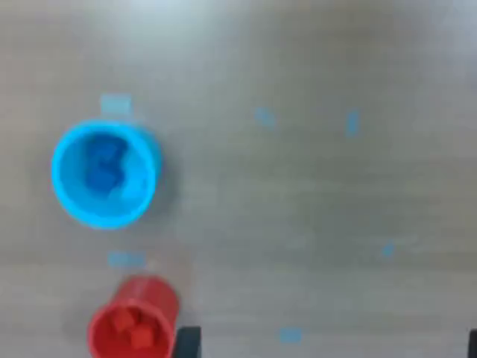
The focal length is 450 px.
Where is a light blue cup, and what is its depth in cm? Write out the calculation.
Location: (112, 212)
Edges: (91, 226), (117, 122)
Size in pixels = √((117 − 91)² + (226 − 122)²) = 107 px
Physical size ≈ 10.8 cm
Depth = focal length × physical size ÷ size in pixels = 450 × 10.8 ÷ 107 = 45.4 cm
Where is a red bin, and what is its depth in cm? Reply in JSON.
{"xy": [135, 326], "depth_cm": 55.1}
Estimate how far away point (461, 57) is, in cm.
46.5
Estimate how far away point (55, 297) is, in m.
0.561
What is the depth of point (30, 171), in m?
0.514
